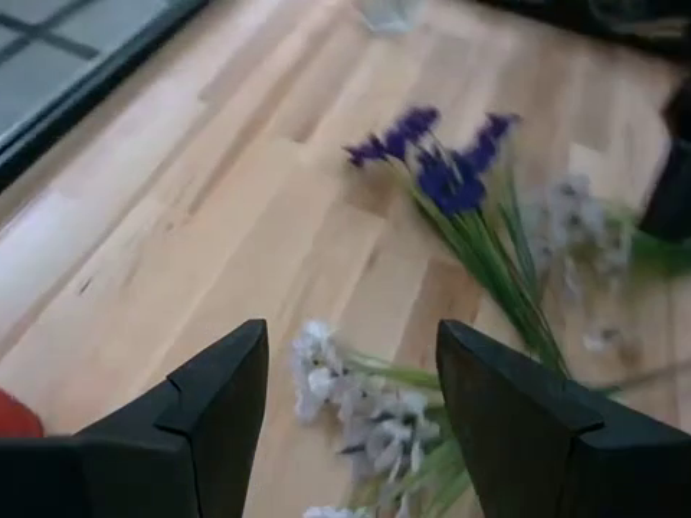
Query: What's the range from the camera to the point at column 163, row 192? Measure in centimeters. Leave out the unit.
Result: 36.0
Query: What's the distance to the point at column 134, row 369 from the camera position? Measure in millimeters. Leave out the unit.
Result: 282
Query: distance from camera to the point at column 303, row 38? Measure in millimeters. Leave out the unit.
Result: 496
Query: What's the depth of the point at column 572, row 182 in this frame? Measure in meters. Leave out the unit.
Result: 0.425
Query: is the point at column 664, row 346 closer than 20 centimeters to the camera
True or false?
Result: false
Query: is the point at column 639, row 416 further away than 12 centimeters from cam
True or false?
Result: false
